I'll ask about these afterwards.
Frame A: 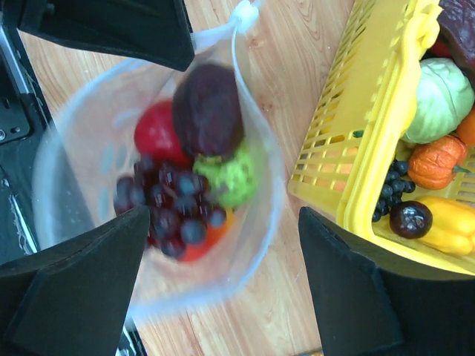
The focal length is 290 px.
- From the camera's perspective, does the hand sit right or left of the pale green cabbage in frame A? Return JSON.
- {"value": "left"}
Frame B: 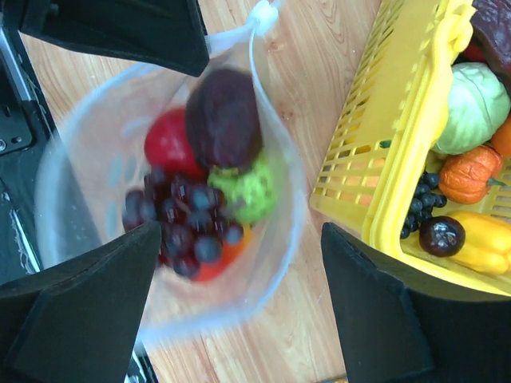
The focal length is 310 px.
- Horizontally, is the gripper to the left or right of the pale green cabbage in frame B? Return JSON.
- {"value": "left"}
